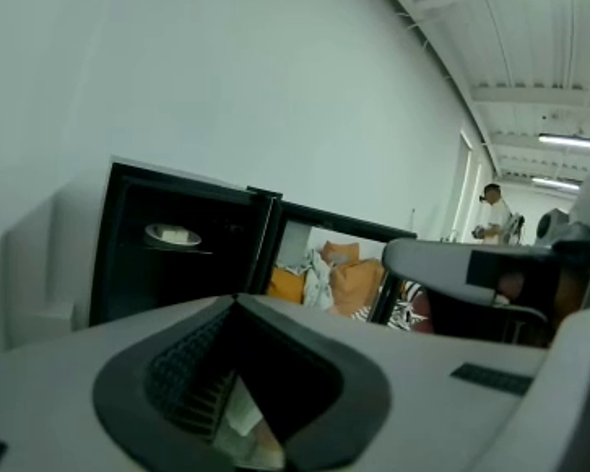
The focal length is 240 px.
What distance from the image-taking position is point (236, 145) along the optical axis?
981 mm

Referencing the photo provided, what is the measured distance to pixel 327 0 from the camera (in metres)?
1.074

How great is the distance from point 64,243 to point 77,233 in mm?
60

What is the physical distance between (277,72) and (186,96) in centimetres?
48.7

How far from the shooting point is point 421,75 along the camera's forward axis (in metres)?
2.068

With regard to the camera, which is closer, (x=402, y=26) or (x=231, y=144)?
(x=231, y=144)

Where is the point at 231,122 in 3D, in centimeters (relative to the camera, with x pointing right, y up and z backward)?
(-25.6, 47.2, -92.8)

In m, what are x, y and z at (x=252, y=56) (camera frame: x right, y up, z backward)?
(-0.156, 0.789, -0.888)

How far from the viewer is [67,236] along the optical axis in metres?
0.628

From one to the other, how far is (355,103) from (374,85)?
302mm

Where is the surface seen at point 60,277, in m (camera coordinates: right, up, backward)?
(-0.813, -0.200, -0.649)

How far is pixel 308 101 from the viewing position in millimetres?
1181

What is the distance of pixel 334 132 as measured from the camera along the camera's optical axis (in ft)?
4.544

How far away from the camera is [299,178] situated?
1298 mm

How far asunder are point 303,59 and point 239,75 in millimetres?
423

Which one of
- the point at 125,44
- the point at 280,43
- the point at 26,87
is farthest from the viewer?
the point at 280,43

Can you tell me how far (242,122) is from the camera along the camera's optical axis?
3.166ft

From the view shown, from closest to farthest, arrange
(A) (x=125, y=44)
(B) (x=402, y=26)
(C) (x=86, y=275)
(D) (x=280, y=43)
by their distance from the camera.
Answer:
(A) (x=125, y=44), (C) (x=86, y=275), (D) (x=280, y=43), (B) (x=402, y=26)

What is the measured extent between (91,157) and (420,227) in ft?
9.980

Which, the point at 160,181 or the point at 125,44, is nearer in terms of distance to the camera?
the point at 160,181

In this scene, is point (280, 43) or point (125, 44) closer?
point (125, 44)

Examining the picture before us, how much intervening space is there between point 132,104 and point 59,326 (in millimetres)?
885

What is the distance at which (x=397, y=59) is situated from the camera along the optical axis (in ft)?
5.609
